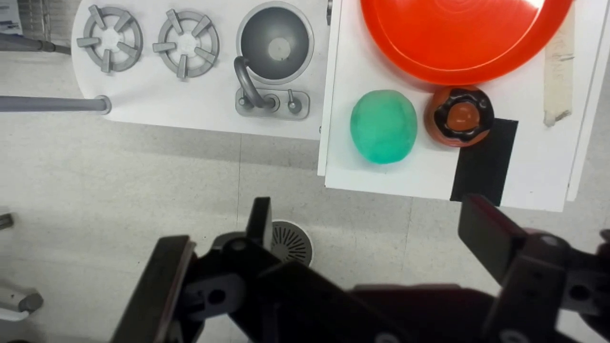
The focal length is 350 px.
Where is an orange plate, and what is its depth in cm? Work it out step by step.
Pixel: (457, 43)
Endpoints: (375, 43), (547, 43)
Size in pixels = 547 − 375 = 172 px
Physical size ≈ 14.9 cm
Depth = focal length × physical size ÷ size in pixels = 350 × 14.9 ÷ 172 = 30.3 cm
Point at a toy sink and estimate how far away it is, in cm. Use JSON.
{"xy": [276, 40], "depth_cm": 74.6}
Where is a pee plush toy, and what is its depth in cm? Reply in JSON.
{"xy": [383, 126], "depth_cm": 30.4}
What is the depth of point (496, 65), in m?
0.324
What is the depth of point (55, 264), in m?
1.376
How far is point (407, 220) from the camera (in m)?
1.196
